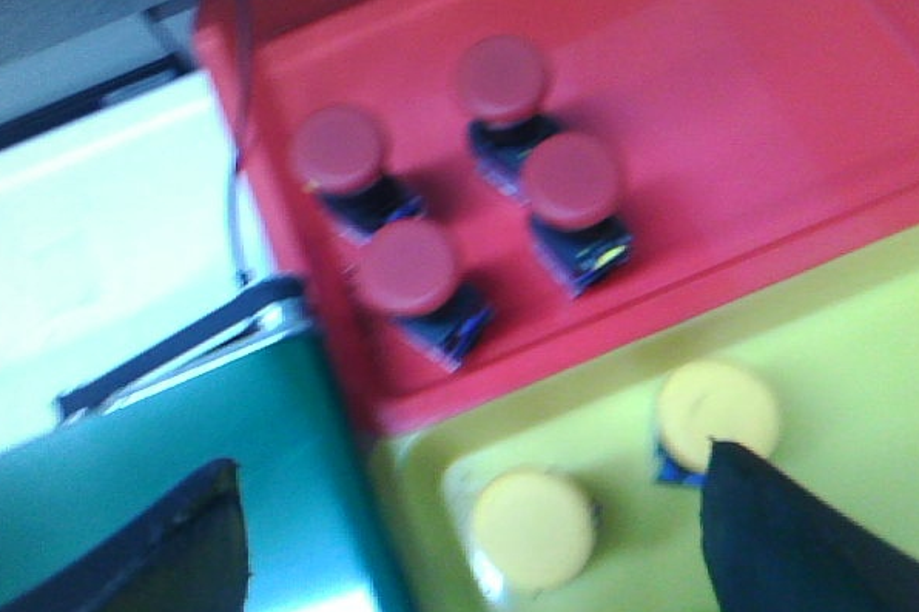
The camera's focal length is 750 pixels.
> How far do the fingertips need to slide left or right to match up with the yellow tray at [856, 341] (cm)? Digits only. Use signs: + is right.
15.9
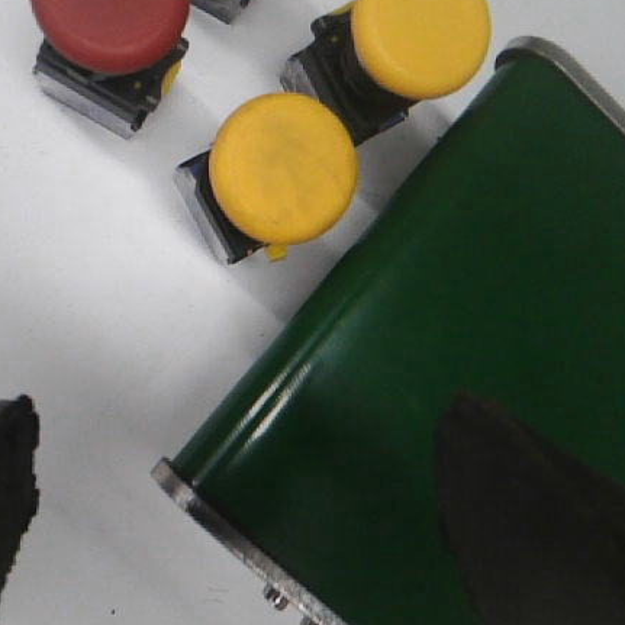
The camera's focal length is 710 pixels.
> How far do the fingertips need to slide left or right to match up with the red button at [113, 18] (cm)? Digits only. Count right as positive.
-2.9
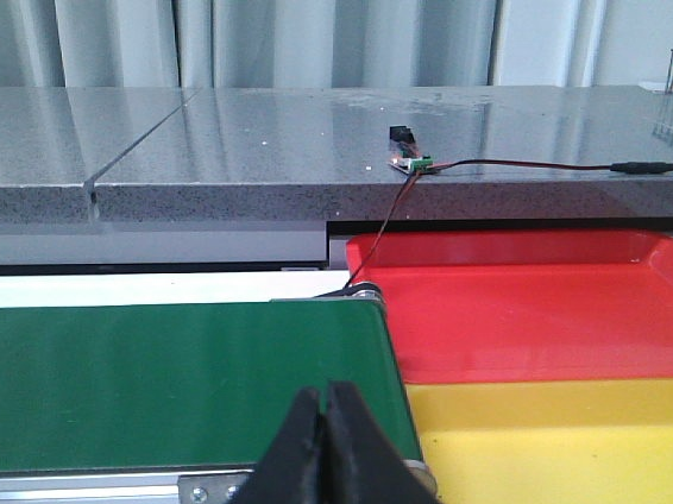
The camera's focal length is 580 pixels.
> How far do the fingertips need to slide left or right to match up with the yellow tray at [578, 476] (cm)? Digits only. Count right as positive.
14.5
